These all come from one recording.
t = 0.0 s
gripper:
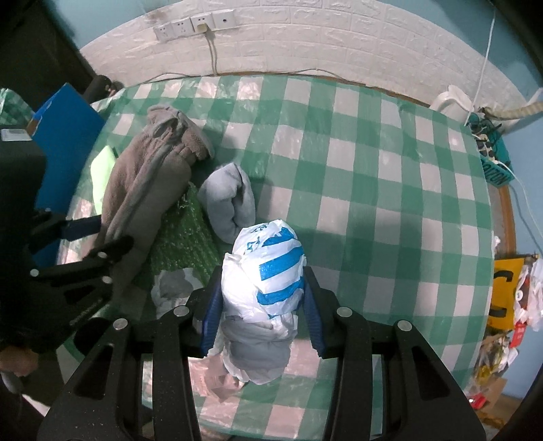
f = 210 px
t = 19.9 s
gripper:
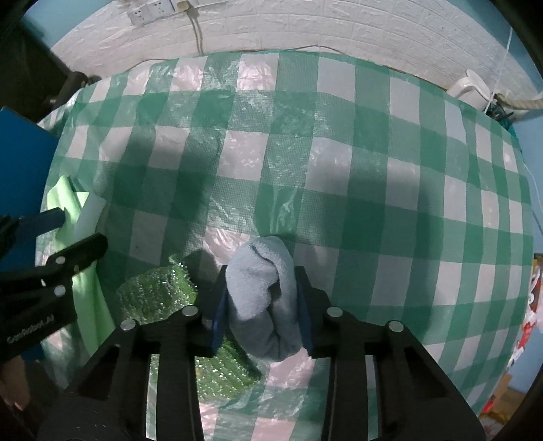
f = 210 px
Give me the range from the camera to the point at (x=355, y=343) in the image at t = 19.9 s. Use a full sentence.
The camera is separated from the point at (x=355, y=343) in the image at t = 19.9 s by 2.2 inches.
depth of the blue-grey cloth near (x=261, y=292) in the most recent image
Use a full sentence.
The distance between the lens and the blue-grey cloth near (x=261, y=292) in the most recent image is 3.6 inches.
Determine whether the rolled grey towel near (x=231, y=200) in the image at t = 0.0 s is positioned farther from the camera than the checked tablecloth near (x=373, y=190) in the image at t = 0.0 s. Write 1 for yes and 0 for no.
0
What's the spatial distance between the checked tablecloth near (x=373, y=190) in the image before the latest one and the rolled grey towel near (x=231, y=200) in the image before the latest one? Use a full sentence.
As the crow flies, the checked tablecloth near (x=373, y=190) in the image before the latest one to the rolled grey towel near (x=231, y=200) in the image before the latest one is 5.7 inches.
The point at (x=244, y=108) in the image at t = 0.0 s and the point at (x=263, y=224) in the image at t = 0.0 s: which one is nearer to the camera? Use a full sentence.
Of the point at (x=244, y=108) in the image at t = 0.0 s and the point at (x=263, y=224) in the image at t = 0.0 s, the lower depth value goes to the point at (x=263, y=224) in the image at t = 0.0 s.
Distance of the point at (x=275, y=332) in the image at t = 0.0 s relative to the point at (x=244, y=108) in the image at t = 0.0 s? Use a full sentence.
The distance separating the point at (x=244, y=108) in the image at t = 0.0 s and the point at (x=275, y=332) in the image at t = 0.0 s is roughly 9.0 inches.
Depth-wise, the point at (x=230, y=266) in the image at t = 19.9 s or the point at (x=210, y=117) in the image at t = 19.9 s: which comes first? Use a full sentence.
Weighing the point at (x=230, y=266) in the image at t = 19.9 s against the point at (x=210, y=117) in the image at t = 19.9 s for camera distance, the nearer is the point at (x=230, y=266) in the image at t = 19.9 s.
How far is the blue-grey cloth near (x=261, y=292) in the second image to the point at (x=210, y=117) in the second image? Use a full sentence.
The straight-line distance between the blue-grey cloth near (x=261, y=292) in the second image and the point at (x=210, y=117) in the second image is 4.8 inches.
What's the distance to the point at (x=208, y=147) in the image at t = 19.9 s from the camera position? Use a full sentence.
The point at (x=208, y=147) in the image at t = 19.9 s is at a depth of 5.4 inches.
